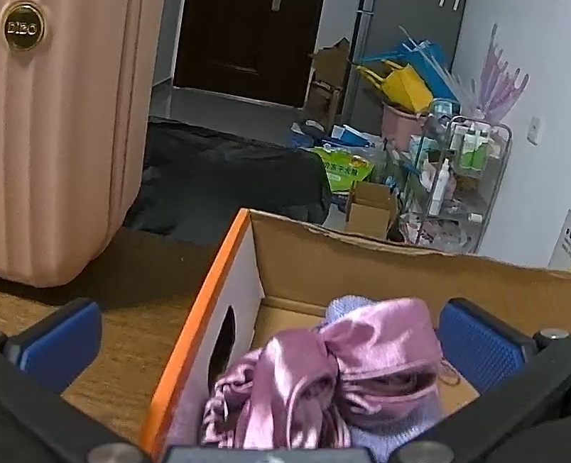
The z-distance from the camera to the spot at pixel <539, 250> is 1.48 m.
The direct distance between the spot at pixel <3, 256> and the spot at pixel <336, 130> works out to 2.59 m.
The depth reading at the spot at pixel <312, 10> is 4.27 m.
